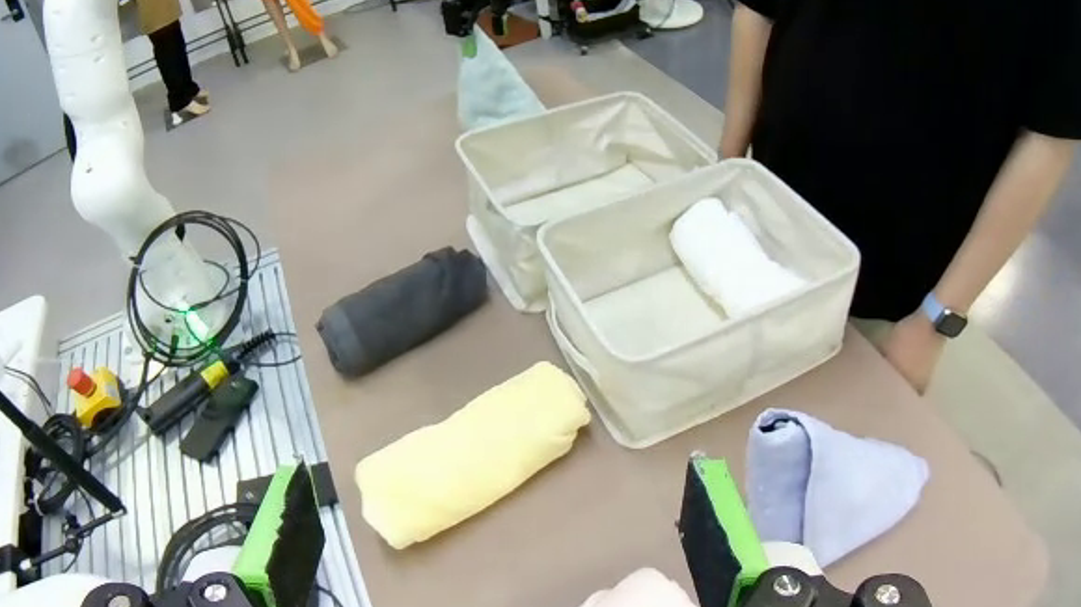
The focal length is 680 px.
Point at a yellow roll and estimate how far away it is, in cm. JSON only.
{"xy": [451, 468], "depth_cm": 60.1}
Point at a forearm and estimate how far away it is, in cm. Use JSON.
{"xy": [1039, 161], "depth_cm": 51.2}
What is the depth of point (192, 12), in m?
3.802
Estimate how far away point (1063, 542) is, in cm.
118.5
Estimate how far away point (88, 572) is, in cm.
76.7
